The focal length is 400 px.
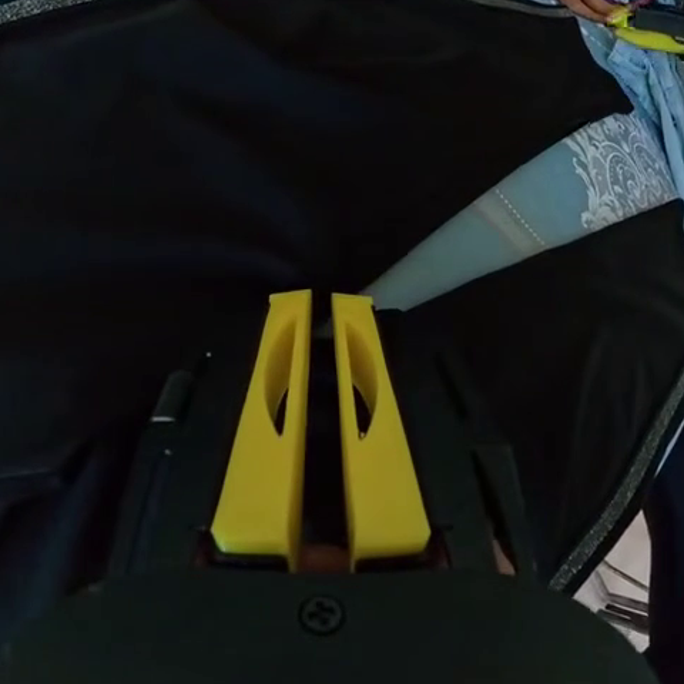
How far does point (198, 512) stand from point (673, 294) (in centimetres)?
43.1

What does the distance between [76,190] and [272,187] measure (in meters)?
0.089

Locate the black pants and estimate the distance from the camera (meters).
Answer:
[131, 158], 0.151 meters

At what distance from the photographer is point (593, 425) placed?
0.786 feet

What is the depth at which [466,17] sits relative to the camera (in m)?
0.264

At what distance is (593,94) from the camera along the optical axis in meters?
0.330

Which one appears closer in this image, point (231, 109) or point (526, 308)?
point (231, 109)

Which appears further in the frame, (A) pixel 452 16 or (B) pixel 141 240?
(A) pixel 452 16

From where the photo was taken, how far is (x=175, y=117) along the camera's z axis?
161 millimetres

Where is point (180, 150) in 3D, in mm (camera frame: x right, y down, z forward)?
(-73, -87, 160)

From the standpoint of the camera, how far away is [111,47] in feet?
0.488

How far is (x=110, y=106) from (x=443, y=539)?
0.210m

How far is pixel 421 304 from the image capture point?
20.3cm

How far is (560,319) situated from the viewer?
243 millimetres

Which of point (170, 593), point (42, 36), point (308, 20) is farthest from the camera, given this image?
point (308, 20)

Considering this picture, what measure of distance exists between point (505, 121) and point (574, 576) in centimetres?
31.6

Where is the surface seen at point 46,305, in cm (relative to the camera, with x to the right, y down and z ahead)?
(-11.6, -1.3, 13.1)

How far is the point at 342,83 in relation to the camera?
0.658 feet
